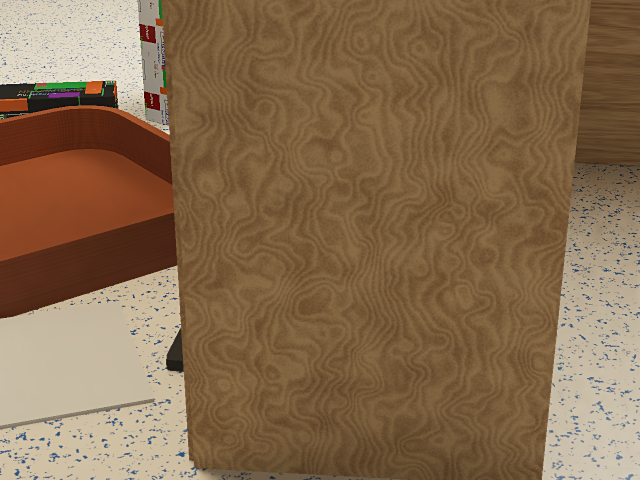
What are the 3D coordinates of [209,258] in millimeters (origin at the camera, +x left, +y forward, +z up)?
(46, 468, -8)

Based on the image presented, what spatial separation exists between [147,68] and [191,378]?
481mm

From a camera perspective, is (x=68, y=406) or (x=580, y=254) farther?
(x=580, y=254)

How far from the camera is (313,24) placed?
1.385 ft

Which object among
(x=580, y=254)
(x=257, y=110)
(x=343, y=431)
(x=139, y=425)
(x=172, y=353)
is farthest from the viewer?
(x=580, y=254)

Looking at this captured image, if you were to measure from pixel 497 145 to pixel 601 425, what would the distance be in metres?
0.179

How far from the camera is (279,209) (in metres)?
0.456

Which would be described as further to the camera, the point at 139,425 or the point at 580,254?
the point at 580,254

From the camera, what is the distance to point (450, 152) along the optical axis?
439mm

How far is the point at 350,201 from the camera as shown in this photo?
45.1 cm

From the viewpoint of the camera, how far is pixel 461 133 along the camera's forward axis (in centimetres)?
43.5

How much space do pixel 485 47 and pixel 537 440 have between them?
177 mm

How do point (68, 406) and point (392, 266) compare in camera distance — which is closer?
point (392, 266)

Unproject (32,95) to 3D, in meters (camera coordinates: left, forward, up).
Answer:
(0.225, 0.887, 0.113)

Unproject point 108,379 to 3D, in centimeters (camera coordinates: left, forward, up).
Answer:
(10.8, 57.8, -7.1)

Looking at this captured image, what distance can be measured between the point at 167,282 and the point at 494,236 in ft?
0.920

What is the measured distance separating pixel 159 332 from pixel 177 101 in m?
0.216

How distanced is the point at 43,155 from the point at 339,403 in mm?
451

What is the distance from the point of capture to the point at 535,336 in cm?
47.0

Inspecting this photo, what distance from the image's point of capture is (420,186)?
1.463 feet

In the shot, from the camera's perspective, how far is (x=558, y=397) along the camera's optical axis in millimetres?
567

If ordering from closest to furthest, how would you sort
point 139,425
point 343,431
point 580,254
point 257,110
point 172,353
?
point 257,110 → point 343,431 → point 139,425 → point 172,353 → point 580,254

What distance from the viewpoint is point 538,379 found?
478 millimetres
